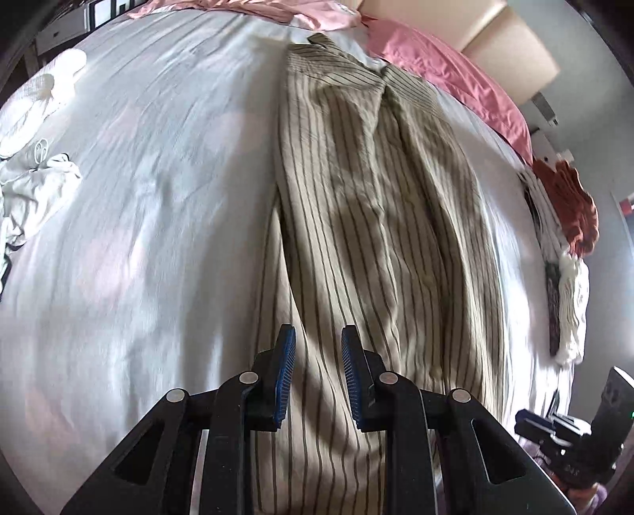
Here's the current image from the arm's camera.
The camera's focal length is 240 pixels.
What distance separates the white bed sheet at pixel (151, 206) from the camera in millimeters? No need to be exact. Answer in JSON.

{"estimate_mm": 178}

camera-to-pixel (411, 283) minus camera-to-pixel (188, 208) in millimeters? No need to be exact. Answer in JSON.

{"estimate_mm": 52}

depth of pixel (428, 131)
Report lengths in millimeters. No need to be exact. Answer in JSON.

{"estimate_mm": 322}

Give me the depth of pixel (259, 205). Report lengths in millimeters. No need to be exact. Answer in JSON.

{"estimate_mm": 212}

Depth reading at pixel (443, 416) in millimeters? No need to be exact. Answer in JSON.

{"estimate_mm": 67}

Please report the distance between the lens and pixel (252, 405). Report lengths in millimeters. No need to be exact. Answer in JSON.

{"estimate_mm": 72}

